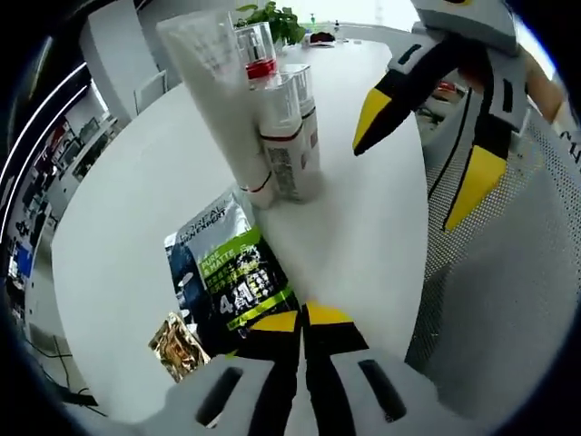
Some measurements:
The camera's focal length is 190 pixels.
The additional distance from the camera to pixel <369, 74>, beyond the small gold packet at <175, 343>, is 28 centimeters.
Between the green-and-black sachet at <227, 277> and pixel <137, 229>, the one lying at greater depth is pixel <137, 229>.
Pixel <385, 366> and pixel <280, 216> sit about 16 centimeters from each other.
